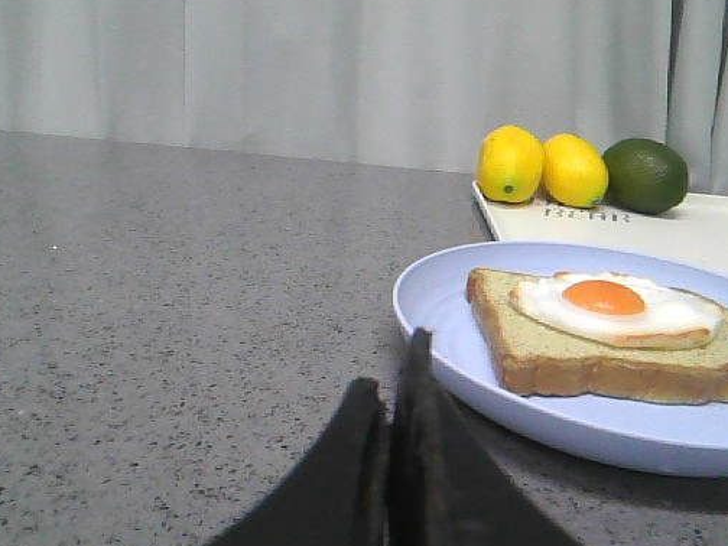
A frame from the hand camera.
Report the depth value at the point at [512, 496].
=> 8.2cm.
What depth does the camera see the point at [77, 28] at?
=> 73.6cm.
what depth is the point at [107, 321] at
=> 37.0cm.
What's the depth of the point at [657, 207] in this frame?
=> 64.0cm.
